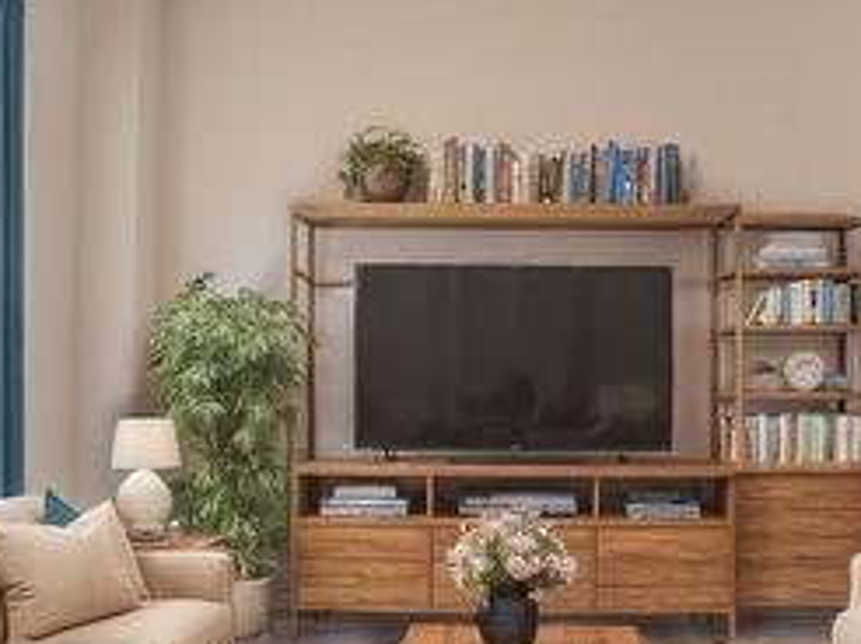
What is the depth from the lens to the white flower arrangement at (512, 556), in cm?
289.6
